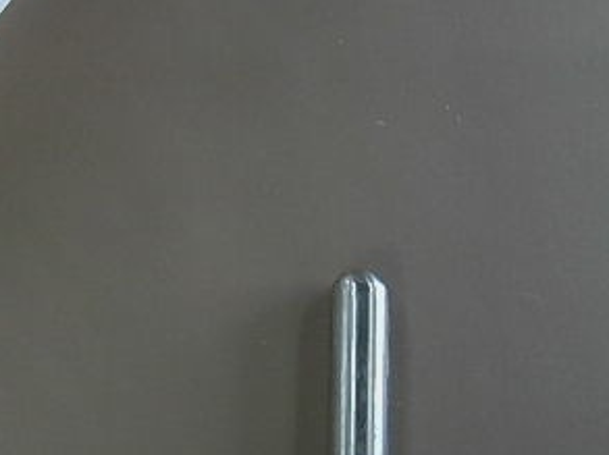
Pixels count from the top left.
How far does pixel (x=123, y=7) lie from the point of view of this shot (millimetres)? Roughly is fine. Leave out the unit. 435
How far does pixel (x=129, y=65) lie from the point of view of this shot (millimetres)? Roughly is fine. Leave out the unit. 430
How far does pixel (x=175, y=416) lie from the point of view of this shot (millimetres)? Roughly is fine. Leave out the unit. 401
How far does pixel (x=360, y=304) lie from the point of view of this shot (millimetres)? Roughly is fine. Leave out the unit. 409
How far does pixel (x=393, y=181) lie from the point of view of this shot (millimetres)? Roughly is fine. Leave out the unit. 439
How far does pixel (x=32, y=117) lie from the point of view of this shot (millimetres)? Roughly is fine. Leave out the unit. 418
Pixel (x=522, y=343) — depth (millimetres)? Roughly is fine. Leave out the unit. 433
